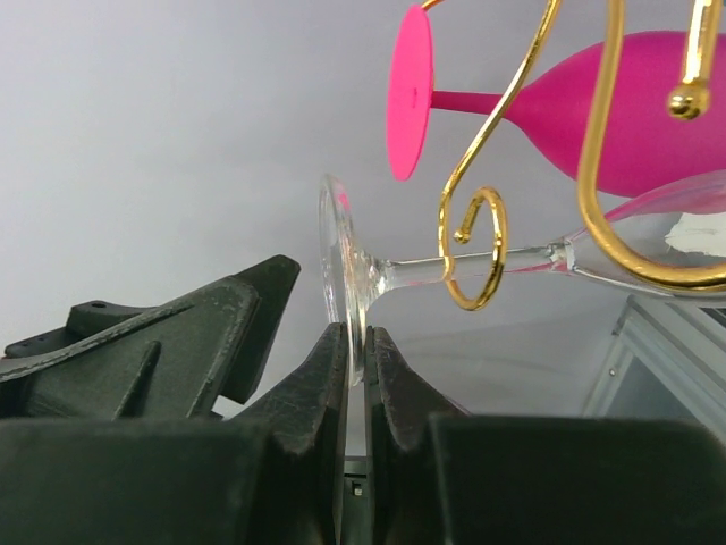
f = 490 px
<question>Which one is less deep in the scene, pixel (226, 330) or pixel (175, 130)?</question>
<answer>pixel (226, 330)</answer>
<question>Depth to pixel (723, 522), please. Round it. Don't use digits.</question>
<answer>three centimetres</answer>
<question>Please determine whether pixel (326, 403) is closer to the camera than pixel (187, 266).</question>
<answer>yep</answer>
